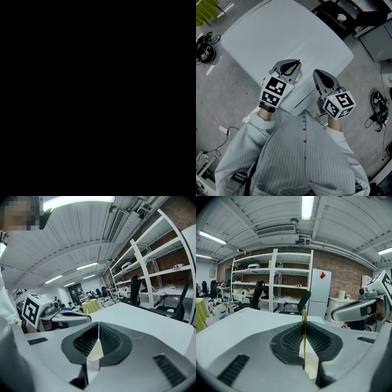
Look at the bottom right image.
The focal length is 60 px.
The range from the camera to the tall white cabinet at x=320, y=292 is 1.44 m.
Between the spot at x=347, y=317 and the spot at x=283, y=284, the one that lies farther from the camera is the spot at x=283, y=284.
The vector from the tall white cabinet at x=320, y=292 to the spot at x=357, y=306 has a length of 1.48 m.
The distance between the lens and the spot at x=278, y=246 is 1.98 m.
Along the camera's viewing axis, the spot at x=333, y=273 is 1.86 m out.
Of the spot at x=357, y=306 and the spot at x=339, y=290, the one with the larger depth is the spot at x=339, y=290.
The spot at x=336, y=286 lies at a distance from the spot at x=333, y=273 of about 0.55 m.
The spot at x=336, y=286 has a depth from the camera of 1.93 m.
